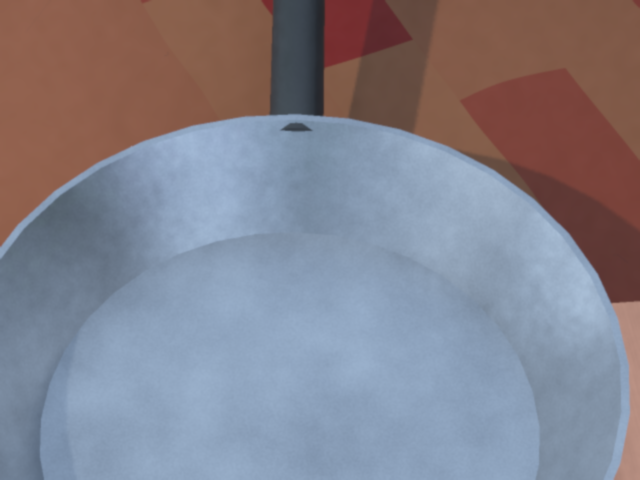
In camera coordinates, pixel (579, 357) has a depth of 632 millimetres.
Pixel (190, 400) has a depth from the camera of 647 millimetres.
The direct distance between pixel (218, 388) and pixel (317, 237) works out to 84 millimetres.
